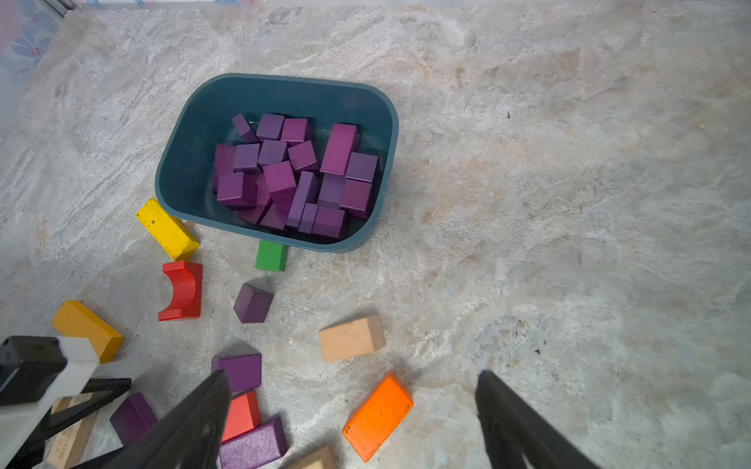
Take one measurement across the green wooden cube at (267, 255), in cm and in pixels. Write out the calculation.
Real size ≈ 3.3 cm
Edge pixels: (257, 254), (286, 258)
Size in the image = √((286 - 257)² + (258 - 254)²) = 29 px
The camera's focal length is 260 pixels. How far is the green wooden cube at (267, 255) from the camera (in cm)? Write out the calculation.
Depth = focal length · real size / size in the image = 260 · 3.3 / 29 = 29.6 cm
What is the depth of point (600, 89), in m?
0.297
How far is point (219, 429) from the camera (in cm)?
8.7
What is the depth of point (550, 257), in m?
0.261
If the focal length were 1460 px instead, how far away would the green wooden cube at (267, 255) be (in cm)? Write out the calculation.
Depth = focal length · real size / size in the image = 1460 · 3.3 / 29 = 166.1 cm
